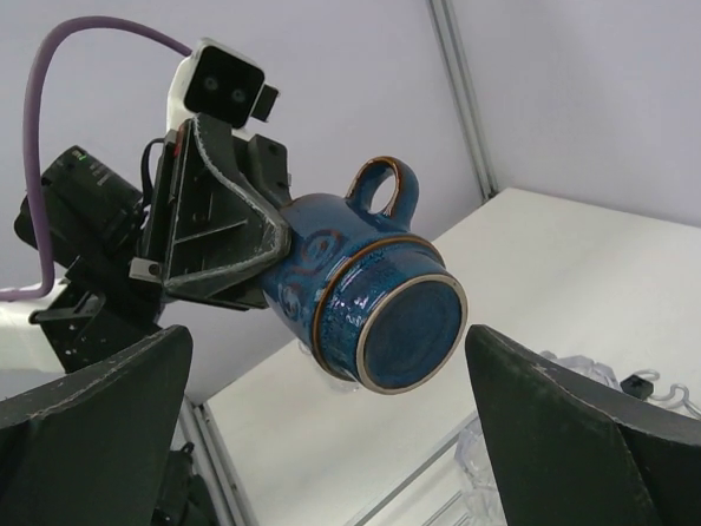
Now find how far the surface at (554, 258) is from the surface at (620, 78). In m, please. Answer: 0.264 m
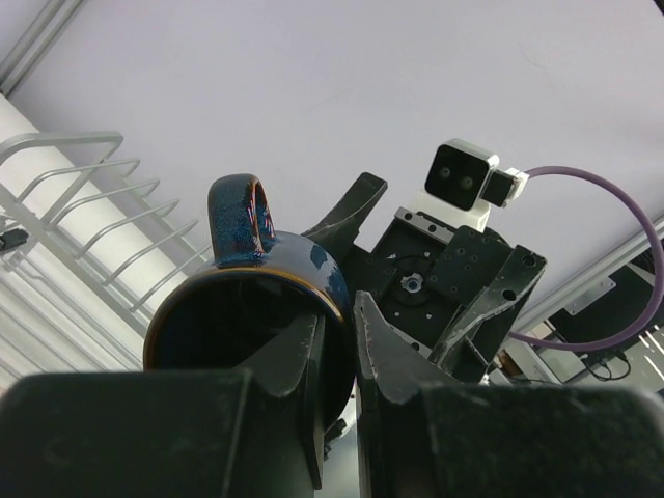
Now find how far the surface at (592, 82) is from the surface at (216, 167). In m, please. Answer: 0.702 m
